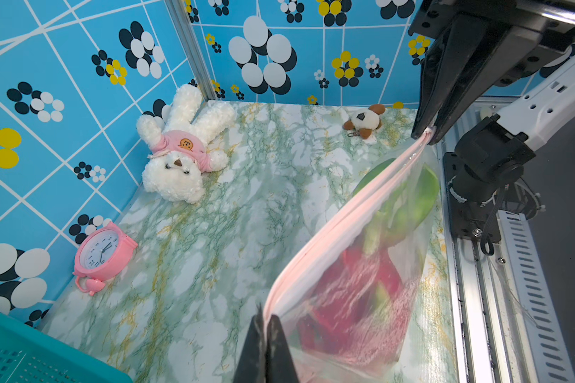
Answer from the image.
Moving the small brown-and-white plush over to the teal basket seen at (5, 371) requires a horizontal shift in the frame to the left.
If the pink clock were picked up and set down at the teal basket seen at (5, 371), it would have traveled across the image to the left.
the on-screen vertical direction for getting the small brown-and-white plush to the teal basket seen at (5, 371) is down
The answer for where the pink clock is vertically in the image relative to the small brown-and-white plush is down.
